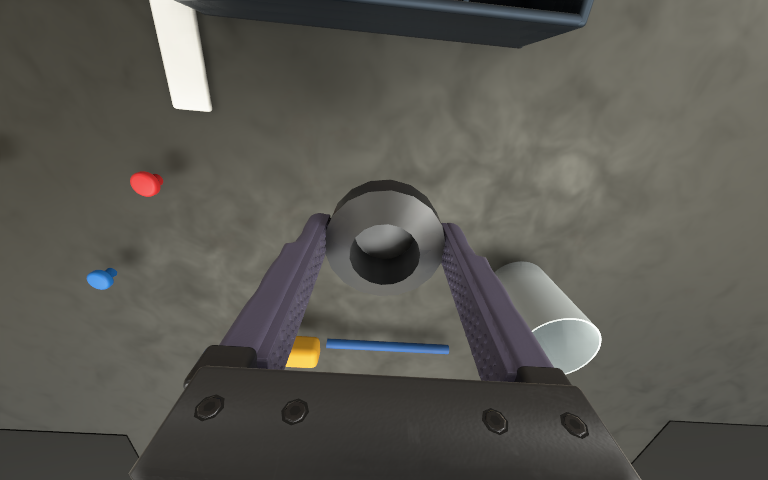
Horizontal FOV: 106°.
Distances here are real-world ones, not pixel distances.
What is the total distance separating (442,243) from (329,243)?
59 millimetres

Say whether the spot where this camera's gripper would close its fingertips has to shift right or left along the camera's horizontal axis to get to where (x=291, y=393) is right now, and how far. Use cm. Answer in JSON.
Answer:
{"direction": "left", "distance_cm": 1.8}

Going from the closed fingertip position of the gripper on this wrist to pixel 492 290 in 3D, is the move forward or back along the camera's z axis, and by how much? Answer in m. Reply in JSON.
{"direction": "back", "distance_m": 0.060}

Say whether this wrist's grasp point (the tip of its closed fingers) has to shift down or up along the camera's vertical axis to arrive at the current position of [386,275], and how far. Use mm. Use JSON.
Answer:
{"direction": "down", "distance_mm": 25}

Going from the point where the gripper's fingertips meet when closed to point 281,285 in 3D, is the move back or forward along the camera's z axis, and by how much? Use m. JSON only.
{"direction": "back", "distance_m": 0.068}

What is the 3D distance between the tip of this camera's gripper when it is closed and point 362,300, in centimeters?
33.2

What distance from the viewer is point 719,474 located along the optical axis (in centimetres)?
73.5

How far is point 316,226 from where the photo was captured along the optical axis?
0.478 ft

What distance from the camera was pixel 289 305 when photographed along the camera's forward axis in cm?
9.3

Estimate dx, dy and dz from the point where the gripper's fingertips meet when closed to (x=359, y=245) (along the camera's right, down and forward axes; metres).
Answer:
(-0.015, 0.008, 0.004)

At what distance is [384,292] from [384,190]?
59 mm

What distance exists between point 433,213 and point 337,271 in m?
0.060

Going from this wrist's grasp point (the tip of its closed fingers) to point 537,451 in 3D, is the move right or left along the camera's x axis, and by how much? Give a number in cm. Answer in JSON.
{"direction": "right", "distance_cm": 2.6}

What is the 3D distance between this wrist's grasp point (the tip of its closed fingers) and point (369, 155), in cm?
23.0

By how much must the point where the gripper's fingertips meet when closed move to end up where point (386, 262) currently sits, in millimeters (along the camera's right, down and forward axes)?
(1, 18, 5)

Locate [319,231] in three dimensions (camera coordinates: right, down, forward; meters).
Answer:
(-0.032, -0.004, 0.142)

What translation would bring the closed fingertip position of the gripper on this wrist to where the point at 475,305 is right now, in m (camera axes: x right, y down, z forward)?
(0.032, 0.028, -0.065)

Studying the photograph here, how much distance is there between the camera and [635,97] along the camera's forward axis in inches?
13.49

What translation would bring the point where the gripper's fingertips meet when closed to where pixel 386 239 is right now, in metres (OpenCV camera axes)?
(0.001, 0.005, 0.002)

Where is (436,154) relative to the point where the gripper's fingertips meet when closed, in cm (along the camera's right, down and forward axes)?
(6.7, -10.5, 20.4)
